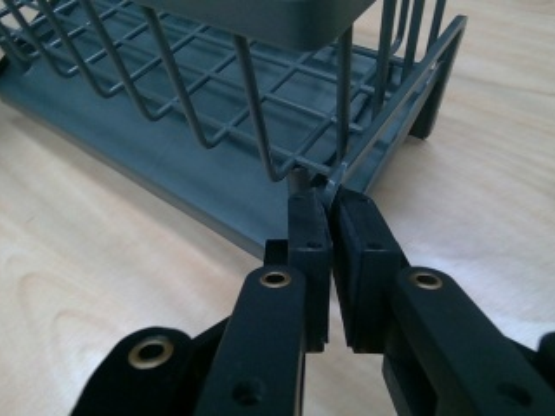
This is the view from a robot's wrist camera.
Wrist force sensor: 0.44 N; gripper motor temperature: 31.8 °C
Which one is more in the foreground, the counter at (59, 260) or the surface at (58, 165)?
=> counter at (59, 260)
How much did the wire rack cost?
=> I can't tell from the photo.
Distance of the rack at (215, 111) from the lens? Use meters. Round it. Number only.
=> 0.16
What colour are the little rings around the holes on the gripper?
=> Brass or gold.
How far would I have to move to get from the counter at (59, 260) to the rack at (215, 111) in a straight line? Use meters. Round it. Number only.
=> 0.10
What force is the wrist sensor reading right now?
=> 0.44 N.
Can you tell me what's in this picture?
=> A black two-fingered gripper is closed at the corner of a dark grey wire rack with a tray beneath it, on a pale wood-grain surface.
